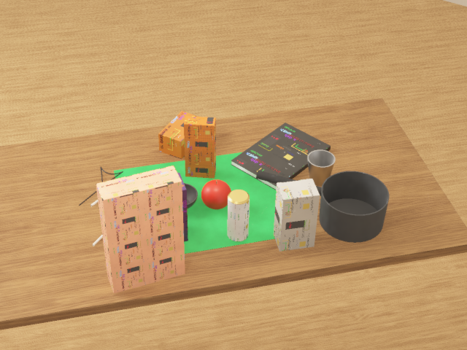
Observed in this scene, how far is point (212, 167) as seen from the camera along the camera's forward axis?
217.4 cm

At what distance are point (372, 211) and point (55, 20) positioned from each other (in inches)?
109.42

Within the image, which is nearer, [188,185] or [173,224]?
[173,224]

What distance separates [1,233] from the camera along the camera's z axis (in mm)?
2024

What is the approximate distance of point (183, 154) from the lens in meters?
2.264

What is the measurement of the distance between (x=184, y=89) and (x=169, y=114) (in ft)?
0.719

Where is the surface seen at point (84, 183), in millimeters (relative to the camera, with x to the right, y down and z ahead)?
(-403, 23, 2177)

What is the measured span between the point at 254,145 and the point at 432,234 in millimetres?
561

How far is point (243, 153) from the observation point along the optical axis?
2.262 metres

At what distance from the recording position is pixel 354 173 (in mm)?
2086

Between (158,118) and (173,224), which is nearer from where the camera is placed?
(173,224)

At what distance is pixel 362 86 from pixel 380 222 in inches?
78.43

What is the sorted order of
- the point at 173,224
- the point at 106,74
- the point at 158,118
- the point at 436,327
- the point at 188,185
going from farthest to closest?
the point at 106,74
the point at 158,118
the point at 436,327
the point at 188,185
the point at 173,224

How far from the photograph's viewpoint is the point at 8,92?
150.47 inches

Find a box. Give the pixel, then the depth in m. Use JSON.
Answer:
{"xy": [200, 146], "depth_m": 2.132}

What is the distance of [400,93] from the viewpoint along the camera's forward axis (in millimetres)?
3865

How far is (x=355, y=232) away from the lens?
6.540 feet

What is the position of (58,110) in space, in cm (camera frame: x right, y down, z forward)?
(-80.7, -29.8, 371.9)
